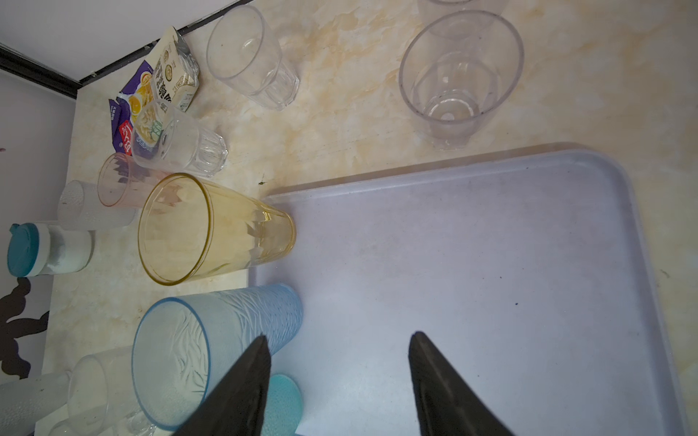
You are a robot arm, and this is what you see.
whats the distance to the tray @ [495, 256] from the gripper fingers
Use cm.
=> Distance is 20 cm.
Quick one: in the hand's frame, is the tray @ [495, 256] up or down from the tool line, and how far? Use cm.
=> Shift 5 cm down.
